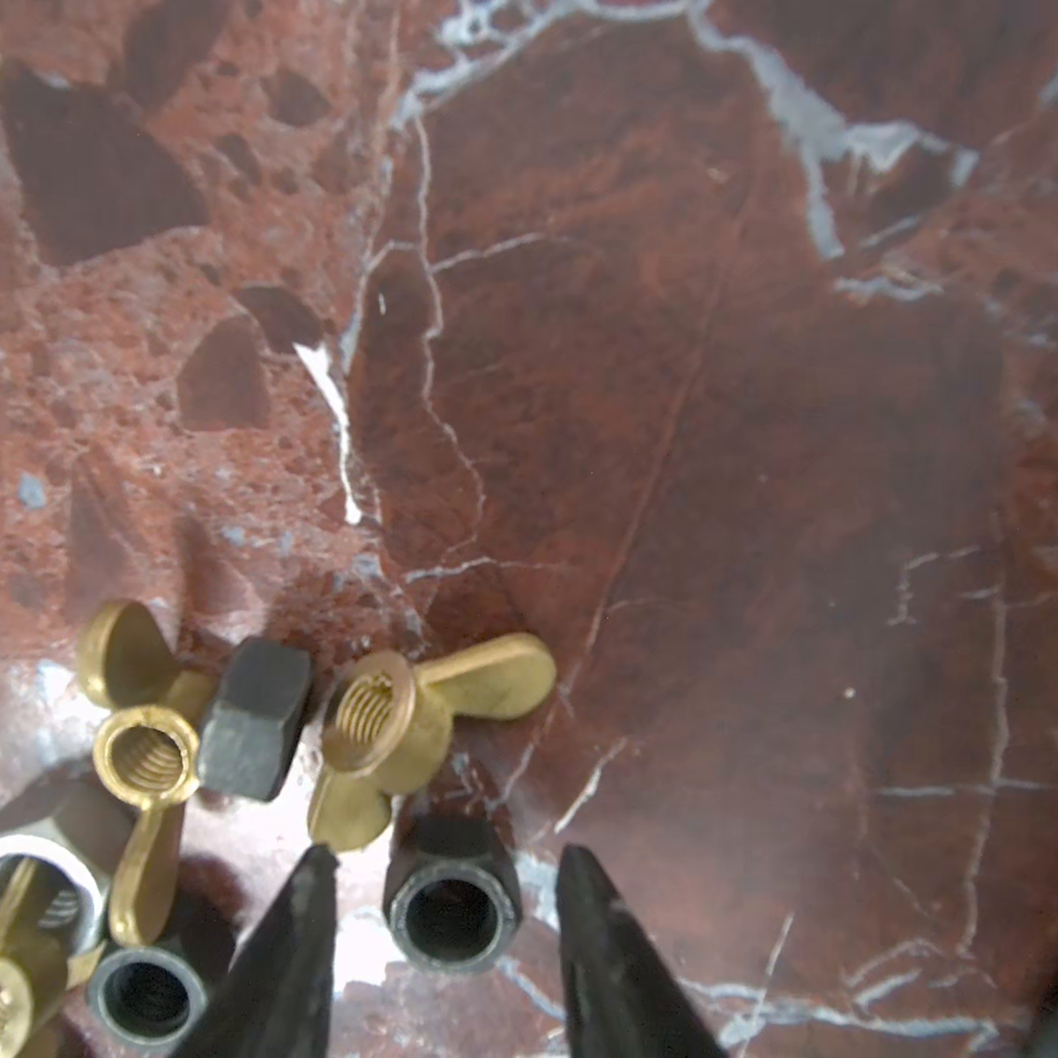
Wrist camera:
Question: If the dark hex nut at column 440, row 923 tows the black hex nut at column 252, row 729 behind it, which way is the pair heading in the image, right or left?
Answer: Right.

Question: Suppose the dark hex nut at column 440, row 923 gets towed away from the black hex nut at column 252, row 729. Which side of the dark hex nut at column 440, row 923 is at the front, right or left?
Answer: Right.

